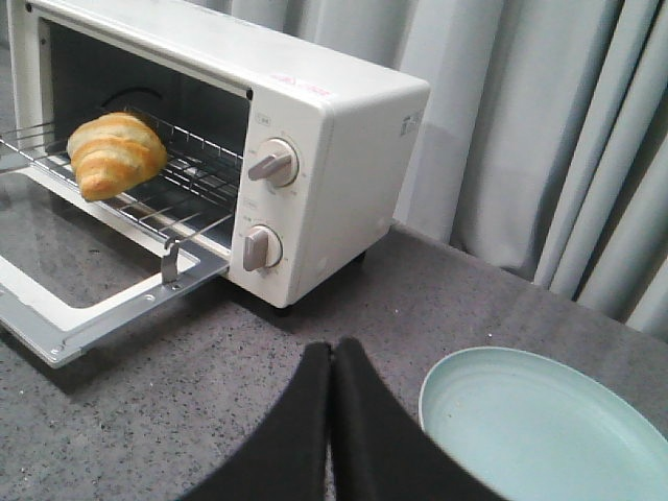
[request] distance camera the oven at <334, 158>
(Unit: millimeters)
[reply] about 386mm
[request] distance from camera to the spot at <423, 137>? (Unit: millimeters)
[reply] about 635mm
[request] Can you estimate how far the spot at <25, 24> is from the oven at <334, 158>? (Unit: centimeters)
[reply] about 34cm
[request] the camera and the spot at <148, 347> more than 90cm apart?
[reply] nope
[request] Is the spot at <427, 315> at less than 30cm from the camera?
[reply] nope
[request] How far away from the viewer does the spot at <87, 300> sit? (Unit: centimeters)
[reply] about 43cm
